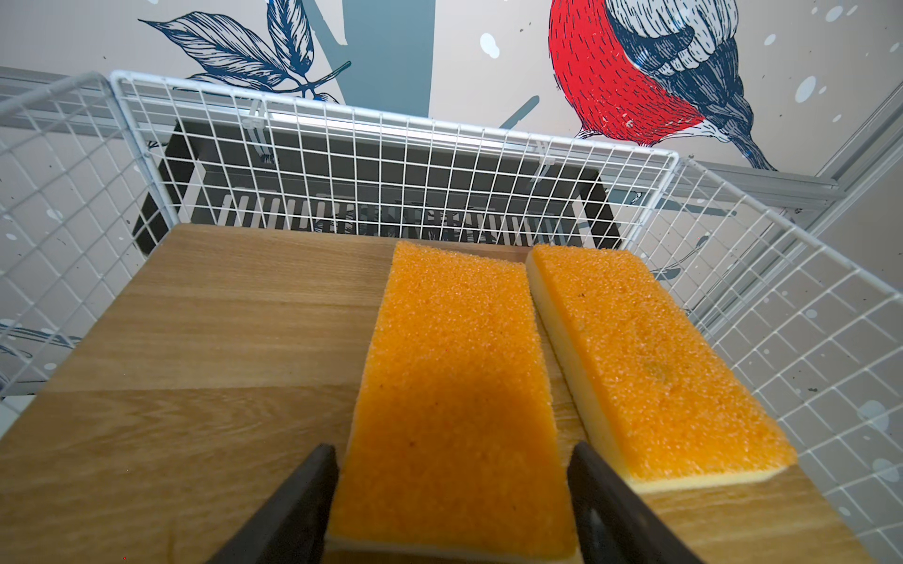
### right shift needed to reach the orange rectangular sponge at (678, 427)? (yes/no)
Yes

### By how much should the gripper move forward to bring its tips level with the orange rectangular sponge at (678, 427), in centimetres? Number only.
1.7

